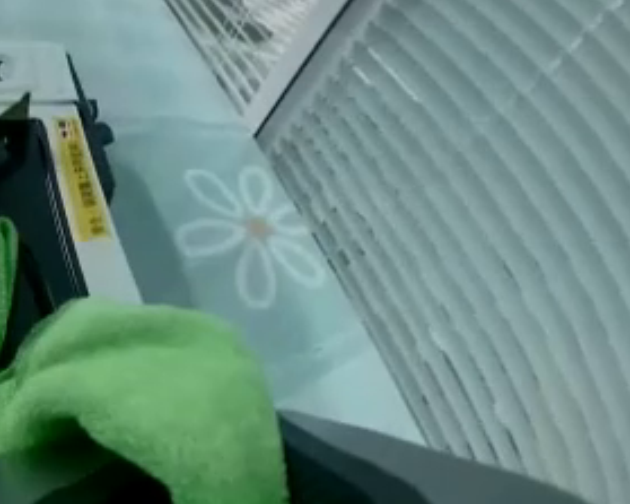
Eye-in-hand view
Which has the larger depth value, the spot at (464, 111) or the spot at (71, 159)? Answer in JSON. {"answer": "spot at (464, 111)"}
Find the distance between the spot at (486, 446) and the camera. [cm] Answer in JSON. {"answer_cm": 28.4}
Tell me: the spot at (373, 73) or the spot at (123, 161), which is nearer the camera? Answer in JSON. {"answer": "spot at (123, 161)"}
Estimate the camera's range to the spot at (443, 328). [cm] Answer in JSON. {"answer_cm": 30.5}
camera to the spot at (215, 168) distance pls
[cm] Answer in JSON. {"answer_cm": 31.3}
I'd like to know the distance between the spot at (443, 328) and the spot at (464, 111). [cm] Answer in JSON. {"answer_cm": 18.4}
How far apart, point to point, are the spot at (373, 73) and the spot at (486, 446) in cm? Answer in JSON. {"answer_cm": 35.8}
